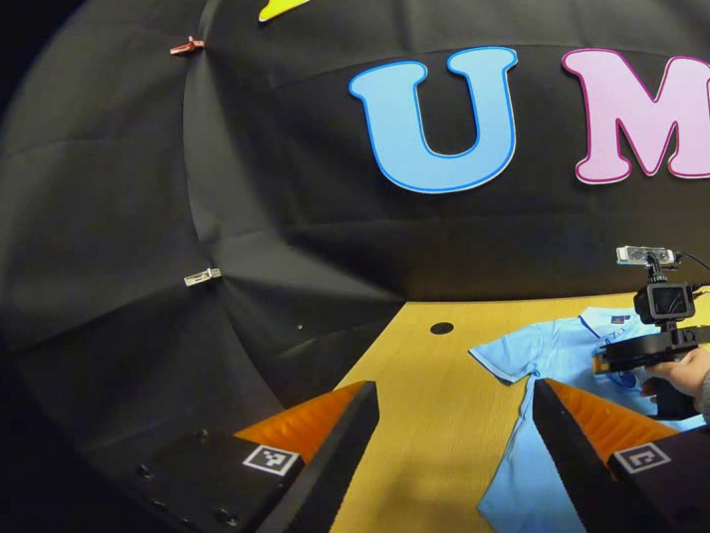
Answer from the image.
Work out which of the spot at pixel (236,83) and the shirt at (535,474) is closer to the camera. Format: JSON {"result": "shirt at (535,474)"}
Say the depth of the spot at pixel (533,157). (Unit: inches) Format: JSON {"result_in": 19.7}
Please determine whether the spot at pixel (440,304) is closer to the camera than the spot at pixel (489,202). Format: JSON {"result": false}
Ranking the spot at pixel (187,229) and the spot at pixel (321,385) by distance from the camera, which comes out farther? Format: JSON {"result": "spot at pixel (321,385)"}
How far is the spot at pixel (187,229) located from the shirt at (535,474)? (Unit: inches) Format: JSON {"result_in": 33.6}
